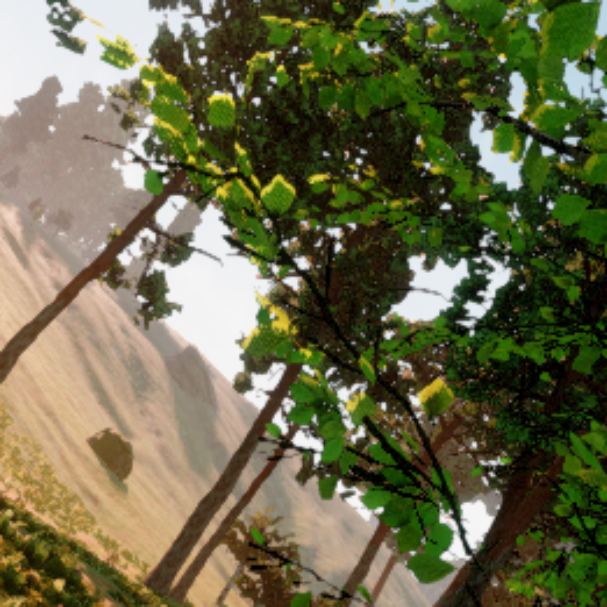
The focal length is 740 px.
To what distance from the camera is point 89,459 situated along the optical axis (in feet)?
157

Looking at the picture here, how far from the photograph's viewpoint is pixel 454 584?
32.9 metres

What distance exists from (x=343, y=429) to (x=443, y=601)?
1200 inches

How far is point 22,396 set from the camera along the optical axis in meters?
43.0

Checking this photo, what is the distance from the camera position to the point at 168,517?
66505 millimetres

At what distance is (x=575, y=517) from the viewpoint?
7.38 metres

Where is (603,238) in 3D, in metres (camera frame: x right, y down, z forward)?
(1.53, -0.27, 4.27)

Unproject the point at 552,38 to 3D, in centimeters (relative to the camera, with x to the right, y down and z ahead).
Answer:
(106, -110, 380)

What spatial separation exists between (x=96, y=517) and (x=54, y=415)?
11.2 metres

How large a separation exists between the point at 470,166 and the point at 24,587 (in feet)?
75.2

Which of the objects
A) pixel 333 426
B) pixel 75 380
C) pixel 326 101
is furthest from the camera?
pixel 75 380

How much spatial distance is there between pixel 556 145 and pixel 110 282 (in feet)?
73.5

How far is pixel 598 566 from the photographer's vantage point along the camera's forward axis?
7.96 meters

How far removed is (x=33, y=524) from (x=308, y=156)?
17.0 metres

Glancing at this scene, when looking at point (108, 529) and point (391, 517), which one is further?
point (108, 529)

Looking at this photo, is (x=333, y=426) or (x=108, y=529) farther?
(x=108, y=529)

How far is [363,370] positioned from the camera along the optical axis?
15.6ft

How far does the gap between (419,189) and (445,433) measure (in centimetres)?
1975

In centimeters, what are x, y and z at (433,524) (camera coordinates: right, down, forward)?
(82, 141, 465)

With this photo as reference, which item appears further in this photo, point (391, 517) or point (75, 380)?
point (75, 380)

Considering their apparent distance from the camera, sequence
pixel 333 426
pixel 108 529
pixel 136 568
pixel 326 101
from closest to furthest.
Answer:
pixel 333 426 < pixel 326 101 < pixel 136 568 < pixel 108 529

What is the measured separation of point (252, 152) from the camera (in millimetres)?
26979

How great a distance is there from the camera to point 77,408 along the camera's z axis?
222 feet
